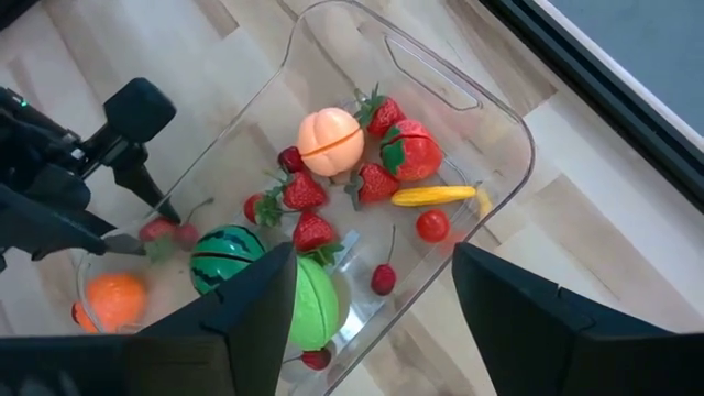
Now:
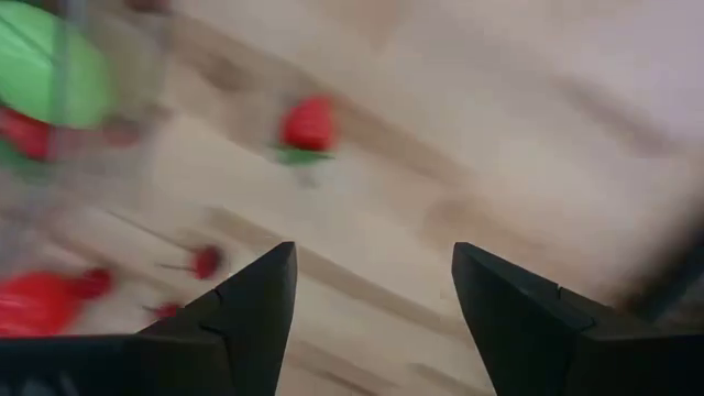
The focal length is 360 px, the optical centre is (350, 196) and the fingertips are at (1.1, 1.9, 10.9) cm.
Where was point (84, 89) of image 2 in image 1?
[330, 316]
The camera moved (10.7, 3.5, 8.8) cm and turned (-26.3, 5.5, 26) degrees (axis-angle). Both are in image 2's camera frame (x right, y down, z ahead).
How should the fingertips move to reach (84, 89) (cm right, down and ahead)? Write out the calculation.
In image 1: (330, 316)
Lens distortion: small
With the camera's turn undone = (330, 316) rotated by (26.3, -5.5, -26) degrees = (313, 156)
Shift in x = 313 − 84 = 229 px
Pixels from centre = 313 − 350 = -37 px
Depth = (focal length × move right − pixels from centre × move ahead) / shift = (360 × 10.7 − (-37) × 8.8) / 229 = (3852 − (-325.6)) / 229 = 4177.6 / 229 = 18.2 cm
Right of the camera ≈ -13.6 cm
Down from the camera ≈ -5.5 cm
From the fingertips = (right, down, depth) − fingertips = (-13.6, -5.5, 18.2) − (1.1, 1.9, 10.9) = (-14.7, -7.4, 7.3) cm
Between the fingers? no
